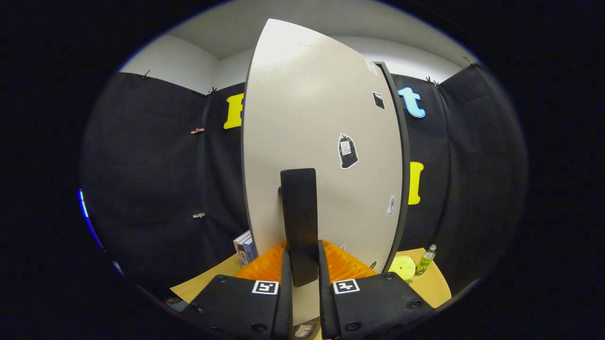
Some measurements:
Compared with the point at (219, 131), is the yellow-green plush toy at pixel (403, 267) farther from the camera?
no
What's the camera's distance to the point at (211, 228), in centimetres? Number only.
91.2
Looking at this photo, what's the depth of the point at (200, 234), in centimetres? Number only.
82.6
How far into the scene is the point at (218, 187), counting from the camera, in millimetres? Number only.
935
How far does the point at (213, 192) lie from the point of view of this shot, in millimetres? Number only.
929
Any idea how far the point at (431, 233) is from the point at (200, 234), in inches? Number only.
66.1
